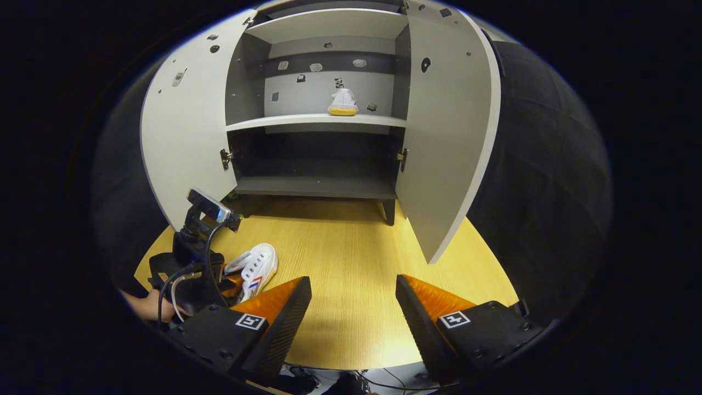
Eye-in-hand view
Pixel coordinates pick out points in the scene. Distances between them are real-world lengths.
Prompt: The point at (305, 92) and the point at (431, 255): distance?
Response: 67.9 cm.

Prompt: The point at (417, 138) and the point at (427, 171): distance?
Response: 8.4 cm.

Prompt: The point at (347, 169) and the point at (254, 168): distance?
Response: 33.6 cm.

Prompt: Depth to the point at (427, 171), please.
Response: 25.5 cm.

Prompt: How far back from the lens is the point at (347, 169)?
Response: 55.8 cm.

